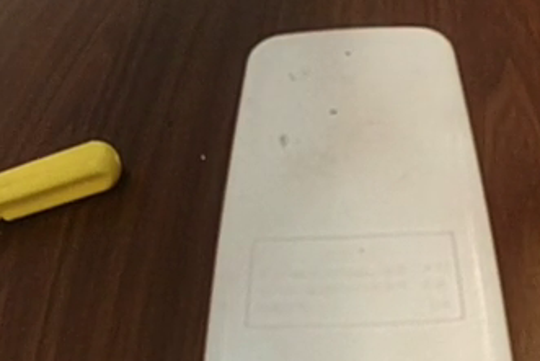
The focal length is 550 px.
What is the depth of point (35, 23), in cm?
30.7
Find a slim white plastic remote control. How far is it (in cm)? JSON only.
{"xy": [354, 236], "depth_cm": 10.1}
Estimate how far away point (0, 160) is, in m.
0.221
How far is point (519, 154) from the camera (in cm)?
16.3
